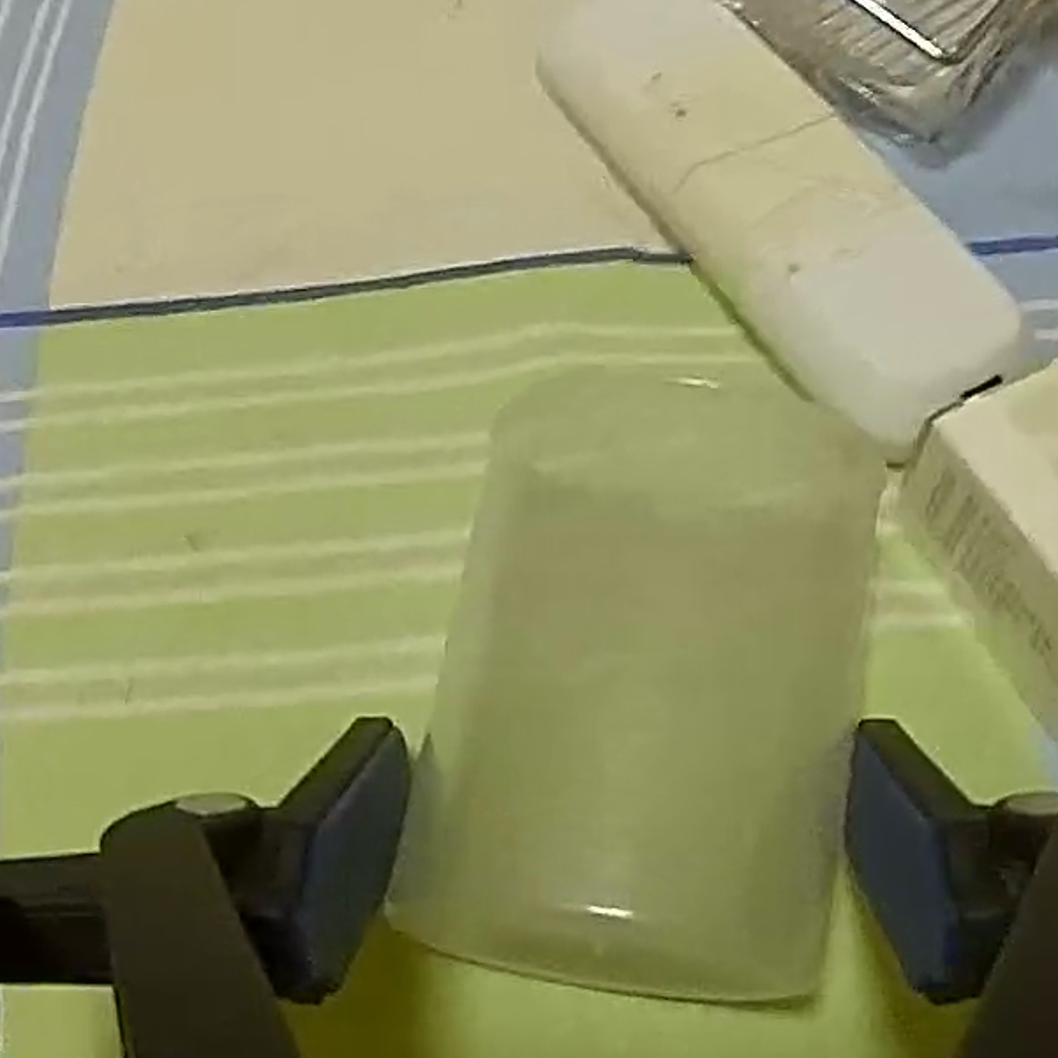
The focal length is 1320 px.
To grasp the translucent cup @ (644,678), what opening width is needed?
4.8 cm.
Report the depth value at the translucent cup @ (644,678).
14.1 cm.
